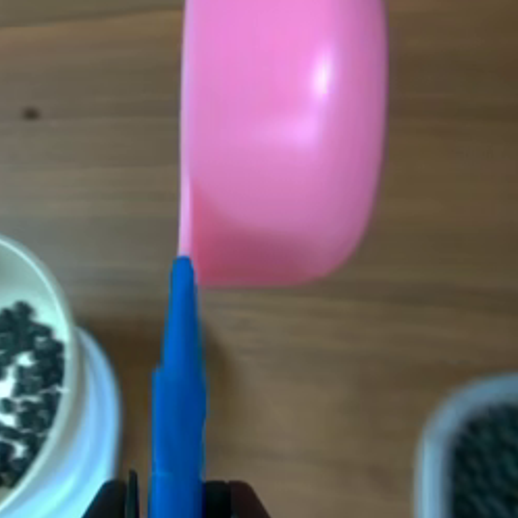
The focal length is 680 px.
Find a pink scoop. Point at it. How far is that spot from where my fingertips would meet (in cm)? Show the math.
Where the fingertips would meet: pixel (180, 515), depth ≈ 9.5 cm
Pink scoop: pixel (283, 78), depth ≈ 10.6 cm
Forward = object depth − fingertip depth = 10.6 − 9.5 = 1.1 cm
Right of the fingertips ≈ 1.6 cm
Down from the fingertips ≈ -6.5 cm
Distance = √(forward² + right² + down²) = √(1.1² + 1.6² + (-6.5)²) = 6.8 cm
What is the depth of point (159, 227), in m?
0.467
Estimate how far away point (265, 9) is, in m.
0.108
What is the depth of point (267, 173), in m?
0.109
